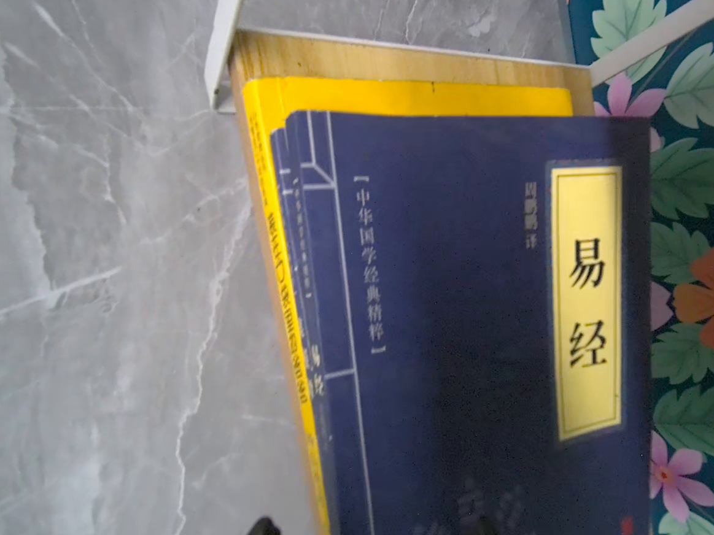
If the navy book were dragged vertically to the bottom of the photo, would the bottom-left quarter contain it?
No.
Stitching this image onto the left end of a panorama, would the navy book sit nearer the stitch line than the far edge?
Yes.
